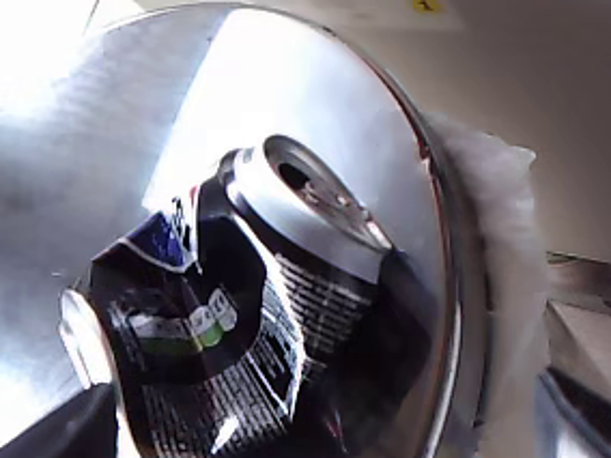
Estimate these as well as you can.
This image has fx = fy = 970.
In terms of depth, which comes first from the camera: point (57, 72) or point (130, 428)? point (130, 428)
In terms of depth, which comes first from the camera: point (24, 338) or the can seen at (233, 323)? can seen at (233, 323)
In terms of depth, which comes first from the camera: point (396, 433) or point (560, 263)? point (396, 433)
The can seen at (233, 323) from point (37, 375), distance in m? 0.113
